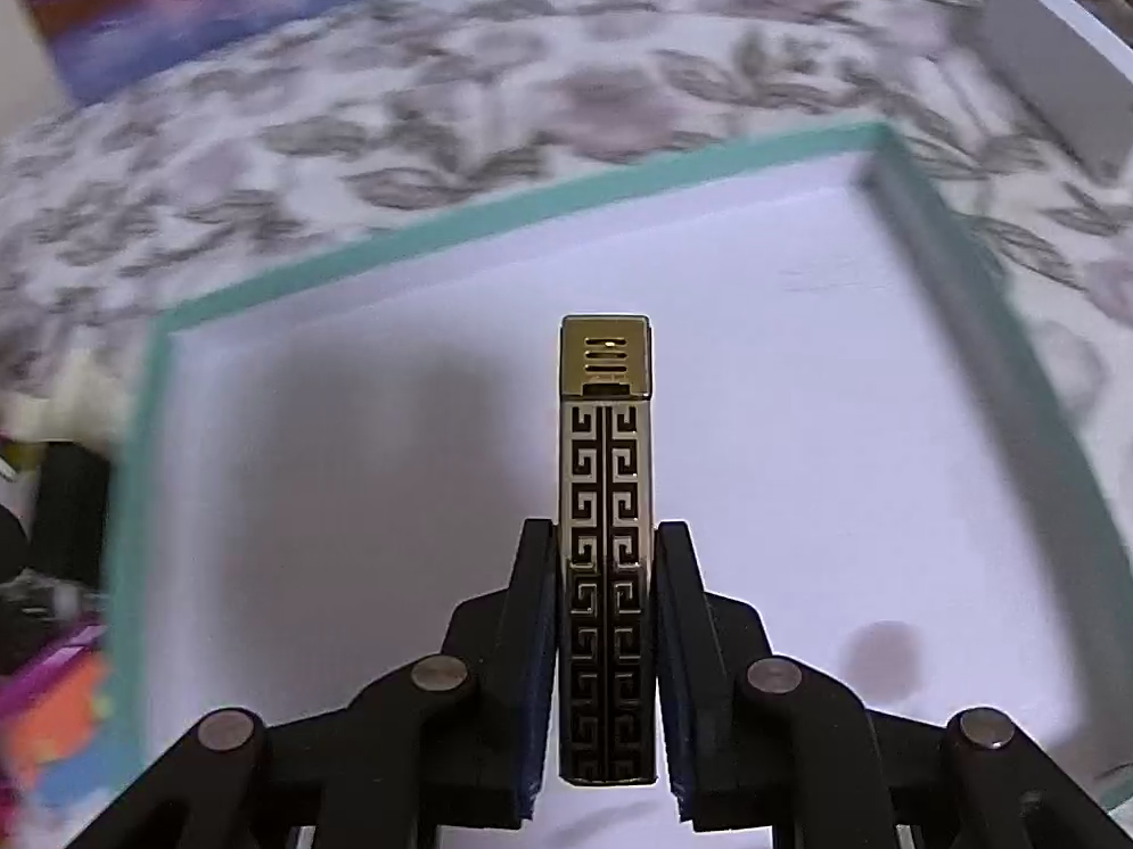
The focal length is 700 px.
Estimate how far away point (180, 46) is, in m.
0.416
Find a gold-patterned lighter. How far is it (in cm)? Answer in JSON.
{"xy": [607, 534], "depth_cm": 11.1}
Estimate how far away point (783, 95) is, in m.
0.286
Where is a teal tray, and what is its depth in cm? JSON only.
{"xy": [951, 232], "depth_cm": 20.6}
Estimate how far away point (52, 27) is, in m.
0.382
